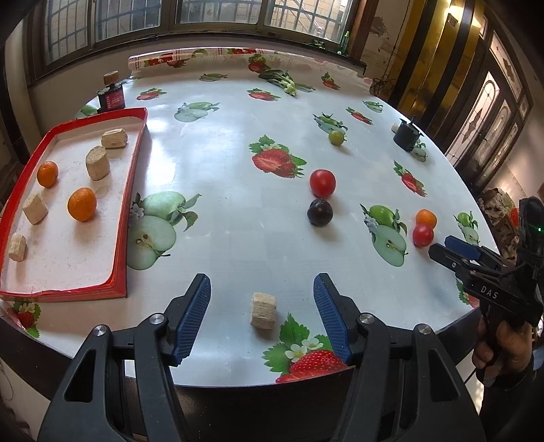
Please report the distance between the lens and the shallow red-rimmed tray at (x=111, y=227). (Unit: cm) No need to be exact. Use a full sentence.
The estimated depth of the shallow red-rimmed tray at (x=111, y=227) from the camera is 17 centimetres.
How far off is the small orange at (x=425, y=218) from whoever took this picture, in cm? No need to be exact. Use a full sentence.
The z-distance from the camera to the small orange at (x=425, y=218) is 23 centimetres.
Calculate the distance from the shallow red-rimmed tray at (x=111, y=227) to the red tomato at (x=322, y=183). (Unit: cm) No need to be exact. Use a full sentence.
A straight line from the shallow red-rimmed tray at (x=111, y=227) to the red tomato at (x=322, y=183) would be 23 centimetres long.
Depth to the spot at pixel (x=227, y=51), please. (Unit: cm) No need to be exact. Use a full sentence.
The spot at pixel (x=227, y=51) has a depth from the camera of 45 centimetres.
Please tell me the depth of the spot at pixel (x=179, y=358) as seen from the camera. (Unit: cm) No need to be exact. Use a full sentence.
From the viewpoint of this photo, the spot at pixel (x=179, y=358) is 6 centimetres away.
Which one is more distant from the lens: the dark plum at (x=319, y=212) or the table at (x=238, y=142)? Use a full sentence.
Of the dark plum at (x=319, y=212) and the table at (x=238, y=142), the camera is farther from the table.
